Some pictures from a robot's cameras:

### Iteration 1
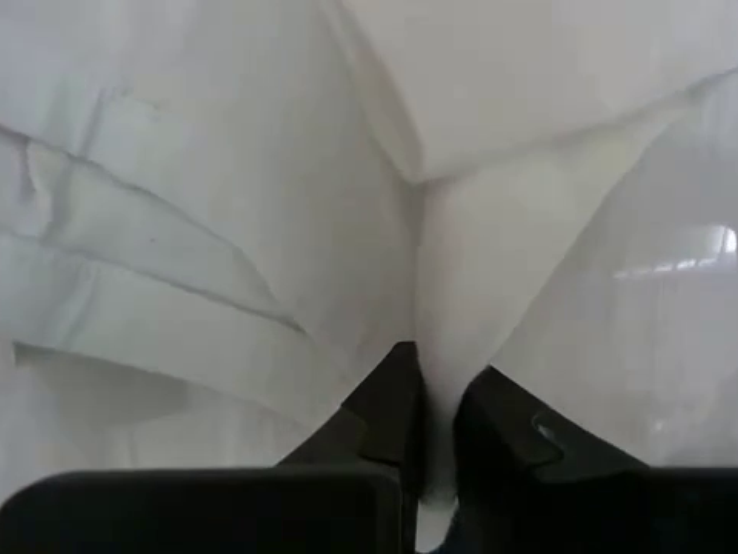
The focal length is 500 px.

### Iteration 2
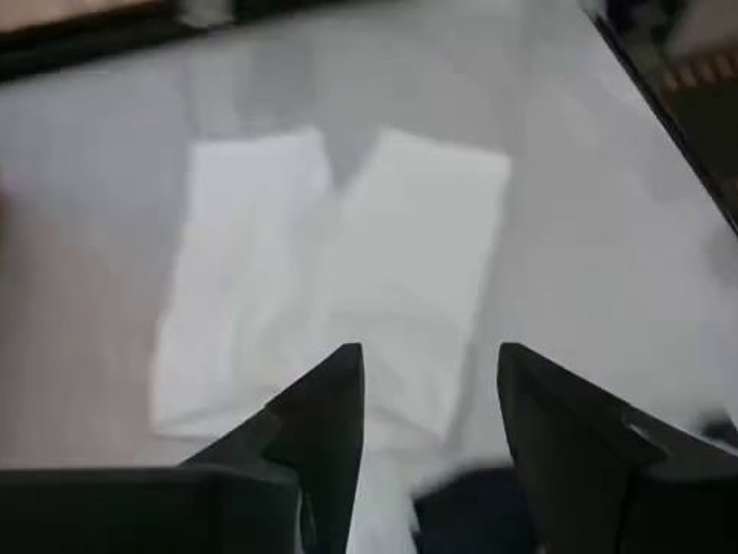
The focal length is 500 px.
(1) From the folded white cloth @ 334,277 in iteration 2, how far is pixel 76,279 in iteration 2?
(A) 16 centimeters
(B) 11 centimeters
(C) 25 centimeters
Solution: (C) 25 centimeters
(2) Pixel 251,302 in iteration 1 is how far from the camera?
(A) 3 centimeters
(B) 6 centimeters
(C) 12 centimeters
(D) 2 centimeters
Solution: (C) 12 centimeters
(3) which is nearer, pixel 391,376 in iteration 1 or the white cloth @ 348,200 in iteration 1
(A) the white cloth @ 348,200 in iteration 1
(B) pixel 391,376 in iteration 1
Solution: (B) pixel 391,376 in iteration 1
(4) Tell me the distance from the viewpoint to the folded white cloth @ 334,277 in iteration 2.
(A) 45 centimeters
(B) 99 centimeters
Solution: (A) 45 centimeters
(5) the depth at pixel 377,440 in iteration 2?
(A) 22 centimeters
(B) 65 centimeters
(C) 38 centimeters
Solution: (C) 38 centimeters
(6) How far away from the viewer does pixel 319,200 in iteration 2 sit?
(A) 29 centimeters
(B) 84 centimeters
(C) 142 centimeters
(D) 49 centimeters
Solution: (D) 49 centimeters
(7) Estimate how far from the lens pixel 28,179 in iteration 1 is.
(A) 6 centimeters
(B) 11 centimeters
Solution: (B) 11 centimeters
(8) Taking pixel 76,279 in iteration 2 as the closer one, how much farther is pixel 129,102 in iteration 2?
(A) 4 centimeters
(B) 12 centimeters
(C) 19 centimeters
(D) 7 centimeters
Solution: (B) 12 centimeters
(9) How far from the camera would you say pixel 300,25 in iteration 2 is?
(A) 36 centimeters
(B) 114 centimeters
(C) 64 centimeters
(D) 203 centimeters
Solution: (C) 64 centimeters
